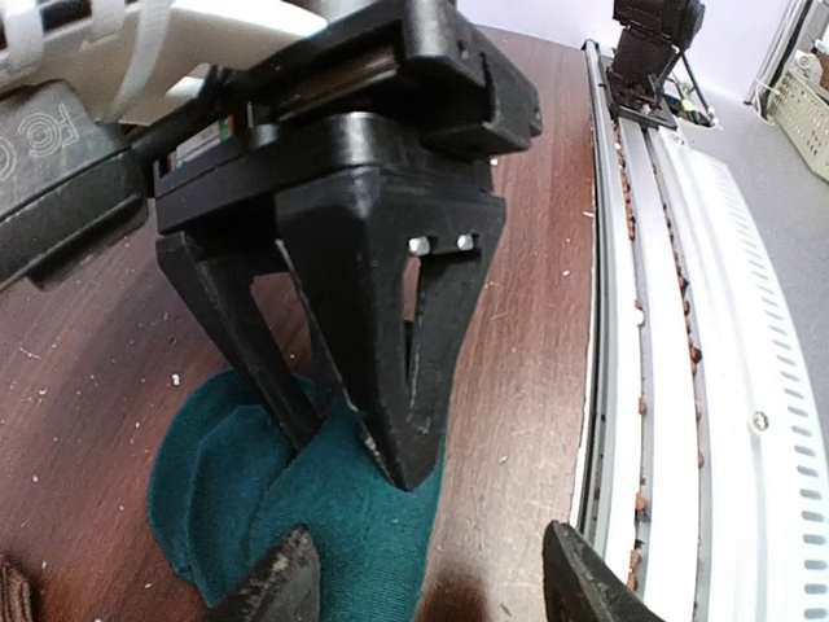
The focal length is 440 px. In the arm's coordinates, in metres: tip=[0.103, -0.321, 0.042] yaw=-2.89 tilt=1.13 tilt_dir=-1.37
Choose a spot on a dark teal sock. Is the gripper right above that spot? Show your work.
Dark teal sock: at (246, 495)
Spot straight below the gripper: (428, 551)
Error right in the picture ≈ -0.054 m
Error up in the picture ≈ 0.016 m
Picture right, in the arm's axes = (cos(yaw), sin(yaw)) = (cos(-2.89), sin(-2.89)) = (-0.969, -0.249)
Picture up, in the arm's axes = (-sin(yaw), cos(yaw)) = (0.249, -0.969)
Move = error right × picture right + error up × picture up = -0.054 × (-0.969, -0.249) + 0.016 × (0.249, -0.969) = (0.056, -0.002) m
Target = tip + move = (0.103, -0.321) + (0.056, -0.002) = (0.159, -0.323) m
Distance to move = √(0.056² + (-0.002)²) = 0.056 m
Lined up (within 0.02 m)? 0.056 ≥ 0.02, so no
